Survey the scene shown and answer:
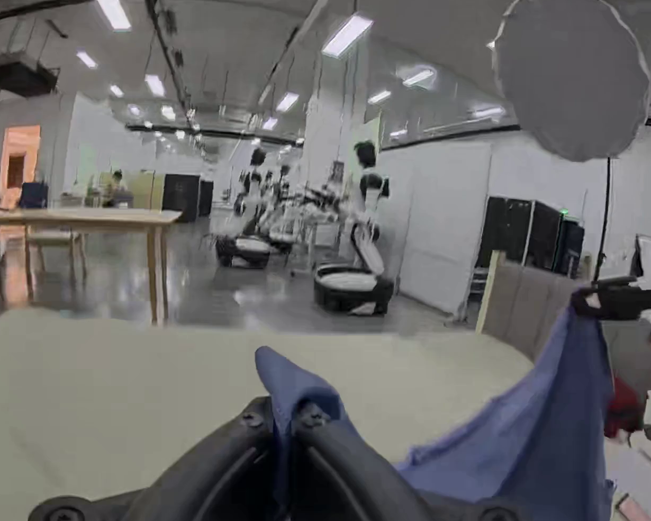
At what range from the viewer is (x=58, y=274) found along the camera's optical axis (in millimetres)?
2314

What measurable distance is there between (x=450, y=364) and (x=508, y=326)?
0.416 meters

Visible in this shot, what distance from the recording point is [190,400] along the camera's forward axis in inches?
22.39

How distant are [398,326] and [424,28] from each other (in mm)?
6277

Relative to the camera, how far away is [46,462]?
10.46 inches

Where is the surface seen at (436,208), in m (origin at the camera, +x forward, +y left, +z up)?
(3.111, -1.204, 0.553)

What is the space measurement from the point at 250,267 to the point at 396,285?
6.068ft

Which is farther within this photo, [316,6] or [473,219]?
[316,6]

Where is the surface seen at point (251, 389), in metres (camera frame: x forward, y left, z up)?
(0.664, 0.172, -0.311)

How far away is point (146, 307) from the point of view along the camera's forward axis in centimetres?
208.4

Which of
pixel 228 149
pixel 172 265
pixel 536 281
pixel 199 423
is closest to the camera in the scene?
pixel 199 423

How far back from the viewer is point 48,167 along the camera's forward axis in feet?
14.131

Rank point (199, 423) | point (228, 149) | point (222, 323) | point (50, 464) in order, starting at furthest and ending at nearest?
point (228, 149) → point (222, 323) → point (199, 423) → point (50, 464)

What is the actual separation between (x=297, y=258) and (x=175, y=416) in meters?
4.277

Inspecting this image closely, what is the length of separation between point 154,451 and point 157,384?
0.219 m

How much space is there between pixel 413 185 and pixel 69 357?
3.492 metres

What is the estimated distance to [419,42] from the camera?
18.641ft

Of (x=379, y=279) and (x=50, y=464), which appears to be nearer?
(x=50, y=464)

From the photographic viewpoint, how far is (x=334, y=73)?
5.538 metres

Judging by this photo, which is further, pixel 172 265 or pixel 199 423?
pixel 172 265

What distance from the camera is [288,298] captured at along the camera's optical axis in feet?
9.431

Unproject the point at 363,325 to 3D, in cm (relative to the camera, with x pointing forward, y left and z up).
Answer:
(244.5, -32.4, -53.5)

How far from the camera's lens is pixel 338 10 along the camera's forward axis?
4.780m
